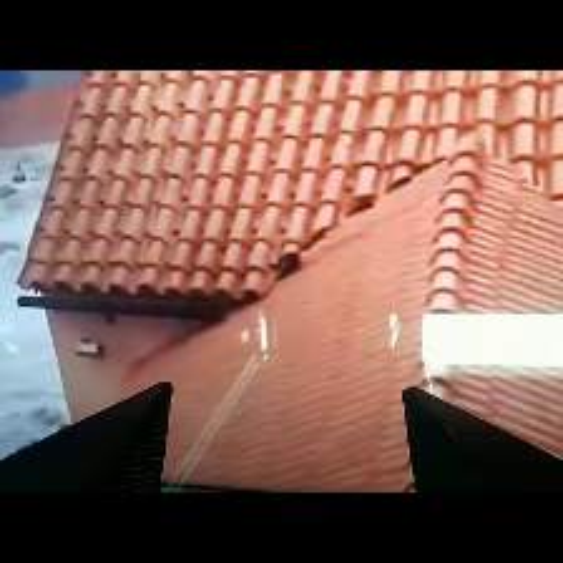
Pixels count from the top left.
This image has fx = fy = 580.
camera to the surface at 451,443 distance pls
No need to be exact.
Somewhere near 5 in.
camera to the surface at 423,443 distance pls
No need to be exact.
Somewhere near 6 in.
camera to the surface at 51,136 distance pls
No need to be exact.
Somewhere near 15 in.
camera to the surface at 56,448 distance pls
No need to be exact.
Somewhere near 5 in.
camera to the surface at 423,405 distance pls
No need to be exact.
Somewhere near 6 in.
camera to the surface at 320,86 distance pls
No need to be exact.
Somewhere near 13 in.
